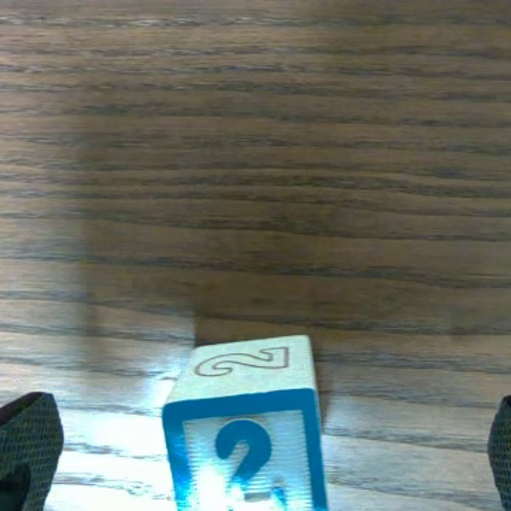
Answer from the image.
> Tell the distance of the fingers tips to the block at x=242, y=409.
13mm
